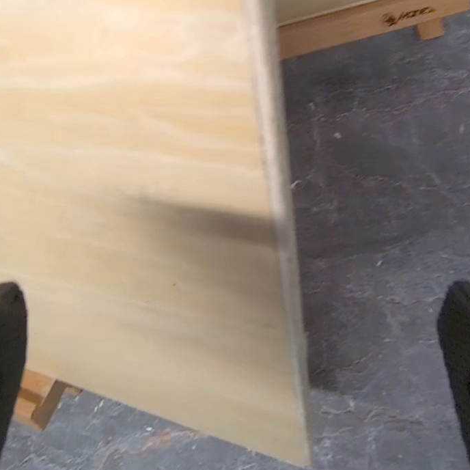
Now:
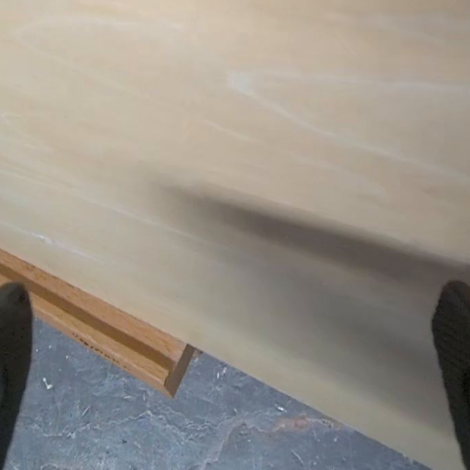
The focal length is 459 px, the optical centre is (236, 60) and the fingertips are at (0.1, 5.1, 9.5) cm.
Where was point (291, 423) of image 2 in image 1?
[157, 440]
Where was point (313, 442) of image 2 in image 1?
[175, 453]
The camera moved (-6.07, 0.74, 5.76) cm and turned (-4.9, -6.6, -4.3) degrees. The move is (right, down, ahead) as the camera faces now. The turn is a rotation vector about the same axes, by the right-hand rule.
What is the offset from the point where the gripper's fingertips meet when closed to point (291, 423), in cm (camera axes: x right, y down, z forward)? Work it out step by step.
Match in image 1: (157, 440)
Lens distortion: small
With the camera's turn undone = (157, 440) rotated by (4.9, 6.6, 4.3) degrees = (189, 369)
Parallax in x = 189 − 291 = -102 px
Pixels from centre = 189 − 236 = -47 px
Depth = (focal length × move right − pixels from centre × move ahead) / parallax = (459 × (-6.07) − (-47) × 5.76) / (-102) = (-2786.13 − (-270.72)) / (-102) = -2515.41 / (-102) = 24.7 cm
Right of the camera ≈ 2.9 cm
Down from the camera ≈ 18.3 cm
From the fingertips = (right, down, depth) − fingertips = (2.9, 18.3, 24.7) − (0.1, 5.1, 9.5) = (2.8, 13.2, 15.2) cm
If I closed now, would that point be between the fingertips? no
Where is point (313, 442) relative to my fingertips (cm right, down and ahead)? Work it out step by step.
Match in image 1: (175, 453)
Lens distortion: small
With the camera's turn undone = (175, 453) rotated by (4.9, 6.6, 4.3) degrees = (205, 382)
Parallax in x = 205 − 313 = -108 px
Pixels from centre = 205 − 236 = -31 px
Depth = (focal length × move right − pixels from centre × move ahead) / parallax = (459 × (-6.07) − (-31) × 5.76) / (-108) = (-2786.13 − (-178.56)) / (-108) = -2607.57 / (-108) = 24.1 cm
Right of the camera ≈ 4.1 cm
Down from the camera ≈ 18.7 cm
From the fingertips = (right, down, depth) − fingertips = (4.1, 18.7, 24.1) − (0.1, 5.1, 9.5) = (4.0, 13.6, 14.6) cm
If I closed now, would that point be between the fingertips? no
